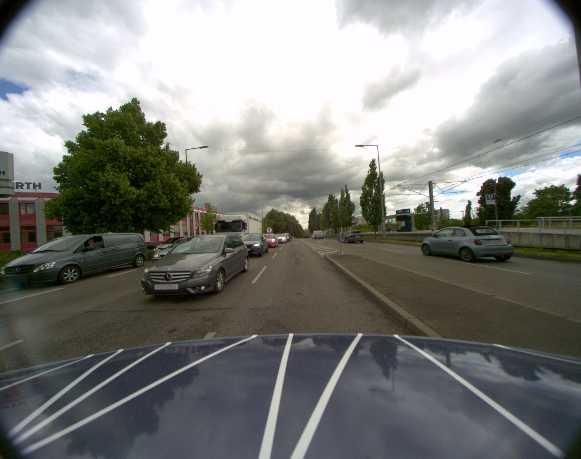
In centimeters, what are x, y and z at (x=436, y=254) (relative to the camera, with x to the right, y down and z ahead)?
(713, 111, 1007)

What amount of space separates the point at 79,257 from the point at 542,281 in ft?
50.3

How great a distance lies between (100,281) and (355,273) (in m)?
9.82

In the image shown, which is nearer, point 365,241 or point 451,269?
point 451,269

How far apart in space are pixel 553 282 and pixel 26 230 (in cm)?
4417

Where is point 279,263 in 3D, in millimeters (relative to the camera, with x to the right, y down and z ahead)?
(-626, 1660, 10617)

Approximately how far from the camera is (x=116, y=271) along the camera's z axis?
10864 mm

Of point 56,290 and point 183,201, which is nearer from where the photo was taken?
point 56,290

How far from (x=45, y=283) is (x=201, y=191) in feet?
42.8

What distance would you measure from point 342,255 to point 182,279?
10285 mm

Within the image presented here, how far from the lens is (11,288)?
6.62 meters

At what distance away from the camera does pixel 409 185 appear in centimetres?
2577

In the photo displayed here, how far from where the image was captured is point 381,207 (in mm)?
25290

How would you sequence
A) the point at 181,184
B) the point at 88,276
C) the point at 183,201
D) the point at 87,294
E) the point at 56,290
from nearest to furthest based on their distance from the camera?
the point at 87,294
the point at 56,290
the point at 88,276
the point at 183,201
the point at 181,184

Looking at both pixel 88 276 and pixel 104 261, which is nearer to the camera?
pixel 88 276

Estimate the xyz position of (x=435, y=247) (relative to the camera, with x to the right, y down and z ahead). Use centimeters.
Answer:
(712, 76, 1007)

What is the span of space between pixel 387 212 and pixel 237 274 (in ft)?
79.4

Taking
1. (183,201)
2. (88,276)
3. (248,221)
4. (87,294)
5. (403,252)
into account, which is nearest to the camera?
(87,294)

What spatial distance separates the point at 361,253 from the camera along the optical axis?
13.8 meters

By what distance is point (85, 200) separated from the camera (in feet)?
42.3

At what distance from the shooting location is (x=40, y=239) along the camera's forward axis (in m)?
25.0

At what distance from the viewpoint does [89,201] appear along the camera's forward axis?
12620mm

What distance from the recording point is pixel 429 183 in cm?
2579
